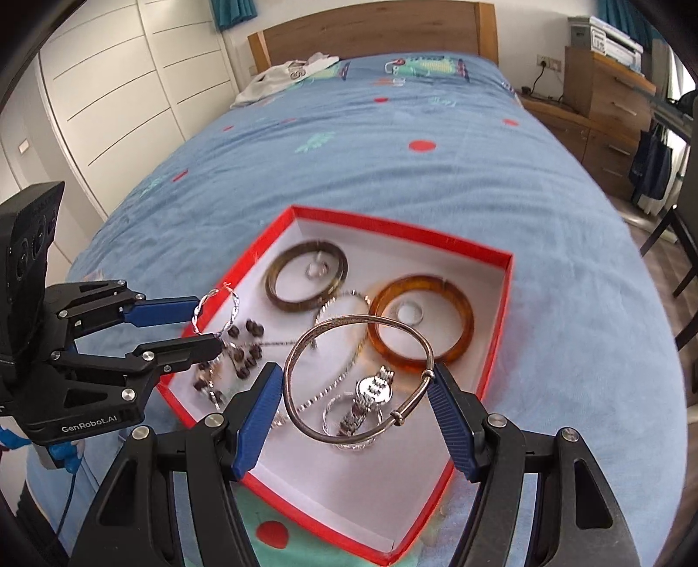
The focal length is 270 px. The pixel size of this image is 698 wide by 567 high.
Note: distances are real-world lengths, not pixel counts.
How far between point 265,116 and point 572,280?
3.040 feet

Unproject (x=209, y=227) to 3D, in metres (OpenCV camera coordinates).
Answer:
(-0.199, -0.097, 0.322)

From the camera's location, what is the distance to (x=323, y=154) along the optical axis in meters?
0.394

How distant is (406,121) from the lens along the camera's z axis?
17.90 inches

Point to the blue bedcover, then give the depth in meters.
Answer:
(392,165), 0.331 meters

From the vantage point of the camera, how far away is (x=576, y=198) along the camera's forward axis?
0.247 metres

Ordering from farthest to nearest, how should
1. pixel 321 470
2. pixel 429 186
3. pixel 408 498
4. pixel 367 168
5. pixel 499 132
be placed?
pixel 499 132
pixel 367 168
pixel 429 186
pixel 321 470
pixel 408 498

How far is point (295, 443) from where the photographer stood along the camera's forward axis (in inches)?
6.11

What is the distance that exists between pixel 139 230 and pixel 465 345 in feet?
1.885

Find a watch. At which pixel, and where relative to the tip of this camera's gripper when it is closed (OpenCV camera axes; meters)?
(371, 391), offset (0.009, 0.024, 0.037)

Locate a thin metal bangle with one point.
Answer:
[361, 319]

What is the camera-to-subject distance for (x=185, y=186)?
0.444 m

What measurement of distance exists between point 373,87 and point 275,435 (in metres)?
1.023

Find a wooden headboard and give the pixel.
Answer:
(374,31)

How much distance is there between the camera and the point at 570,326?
15.3 centimetres

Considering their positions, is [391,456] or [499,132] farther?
[499,132]

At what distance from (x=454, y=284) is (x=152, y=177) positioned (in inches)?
38.56

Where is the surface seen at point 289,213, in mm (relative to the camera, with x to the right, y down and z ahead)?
(-63, -81, 245)

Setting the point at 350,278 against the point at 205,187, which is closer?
the point at 350,278

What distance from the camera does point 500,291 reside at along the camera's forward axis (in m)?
0.167

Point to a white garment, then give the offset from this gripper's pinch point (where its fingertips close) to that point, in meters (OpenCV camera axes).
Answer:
(287, 73), offset (-0.348, -1.190, 0.869)

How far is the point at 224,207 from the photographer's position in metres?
0.344
